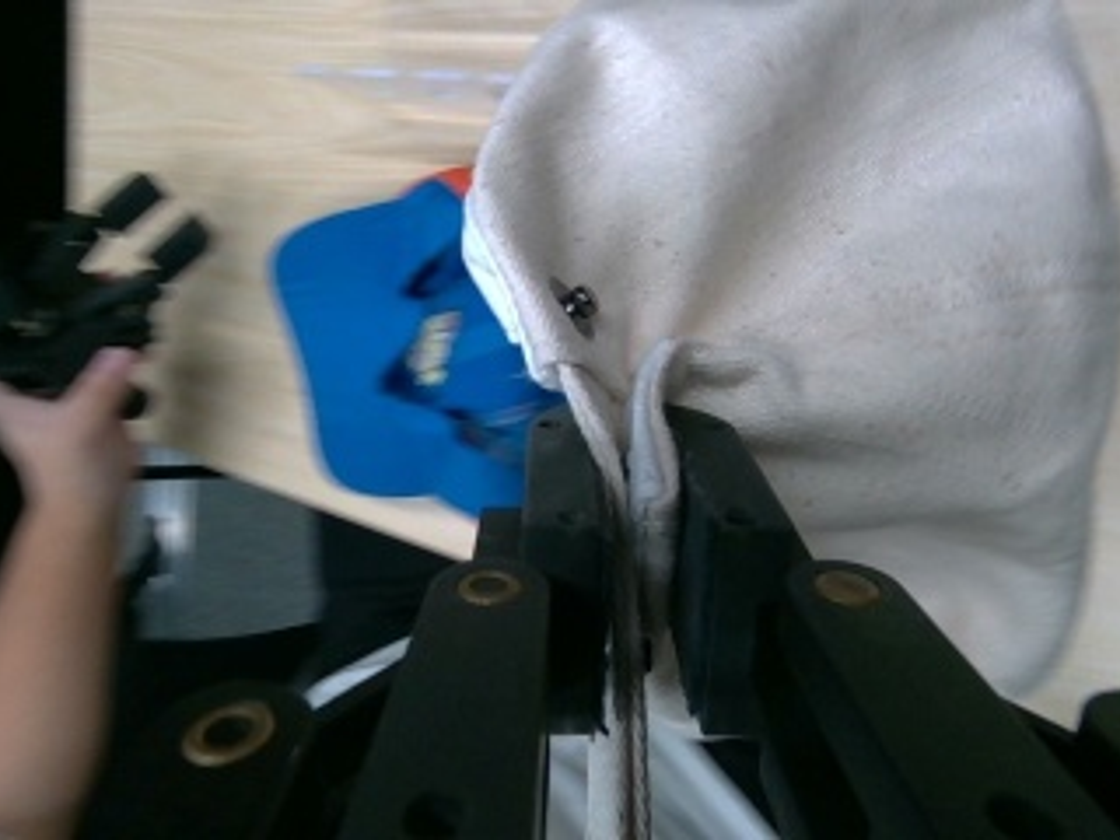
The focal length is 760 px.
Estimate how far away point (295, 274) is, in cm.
42.8
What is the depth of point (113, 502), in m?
0.467
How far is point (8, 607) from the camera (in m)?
0.466
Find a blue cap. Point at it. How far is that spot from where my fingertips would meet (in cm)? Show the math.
Where the fingertips would meet: pixel (619, 463), depth ≈ 11.2 cm
Blue cap: pixel (428, 397), depth ≈ 40.8 cm
Forward = object depth - fingertip depth = 40.8 - 11.2 = 29.6 cm
Right of the fingertips ≈ -7.8 cm
Down from the fingertips ≈ -1.8 cm
Total distance = √(forward² + right² + down²) = √(29.6² + (-7.8)² + (-1.8)²) = 30.7 cm
